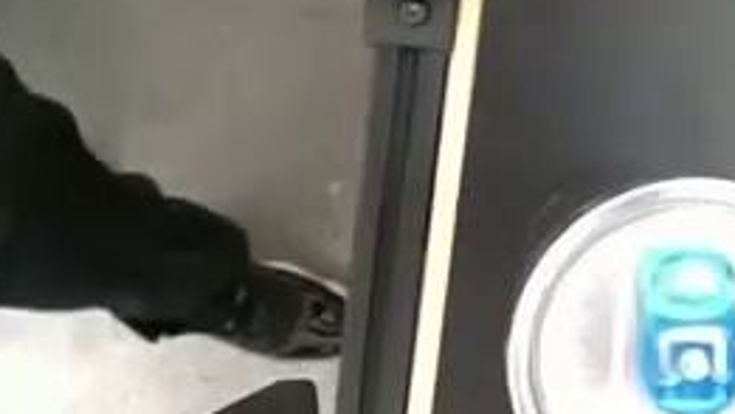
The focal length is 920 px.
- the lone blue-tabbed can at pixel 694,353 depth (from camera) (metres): 0.121
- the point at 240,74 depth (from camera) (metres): 1.127
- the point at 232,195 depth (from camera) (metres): 1.134
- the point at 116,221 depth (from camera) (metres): 0.719
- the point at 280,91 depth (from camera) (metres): 1.118
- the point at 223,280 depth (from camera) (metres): 0.848
